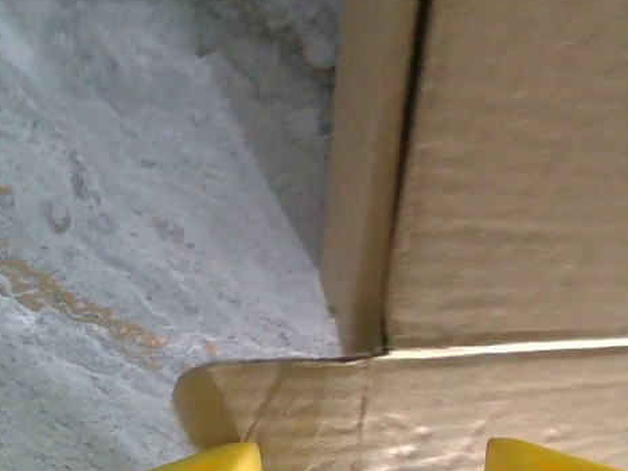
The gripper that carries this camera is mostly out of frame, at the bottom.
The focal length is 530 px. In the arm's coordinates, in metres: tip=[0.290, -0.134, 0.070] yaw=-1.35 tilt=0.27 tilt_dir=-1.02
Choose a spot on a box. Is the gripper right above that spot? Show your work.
Box: pixel (572, 205)
Going straight down, the gripper lands at: (358, 439)
Error right in the image ≈ 0.038 m
Error up in the image ≈ 0.044 m
Image right, in the arm's axes = (cos(yaw), sin(yaw)) = (cos(-1.35), sin(-1.35)) = (0.219, -0.976)
Image up, in the arm's axes = (-sin(yaw), cos(yaw)) = (0.976, 0.219)
Move = error right × image right + error up × image up = 0.038 × (0.219, -0.976) + 0.044 × (0.976, 0.219) = (0.051, -0.027) m
New position = tip + move = (0.290, -0.134) + (0.051, -0.027) = (0.341, -0.161) m
Distance to move = √(0.051² + (-0.027)²) = 0.058 m
Lined up (within 0.02 m)? 0.058 ≥ 0.02, so no
